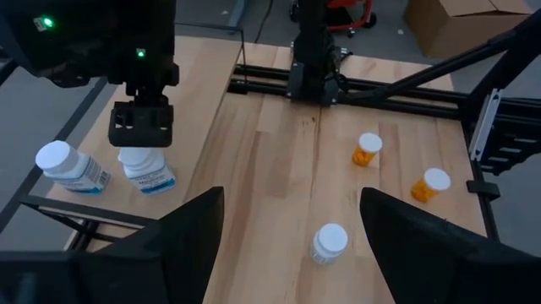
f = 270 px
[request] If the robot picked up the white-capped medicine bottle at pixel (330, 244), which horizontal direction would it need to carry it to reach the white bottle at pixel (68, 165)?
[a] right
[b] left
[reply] [b] left
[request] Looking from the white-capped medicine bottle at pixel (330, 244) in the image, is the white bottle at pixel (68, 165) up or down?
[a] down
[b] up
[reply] [b] up
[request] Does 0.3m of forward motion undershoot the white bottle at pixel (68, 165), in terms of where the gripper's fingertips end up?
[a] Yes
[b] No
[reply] [b] No
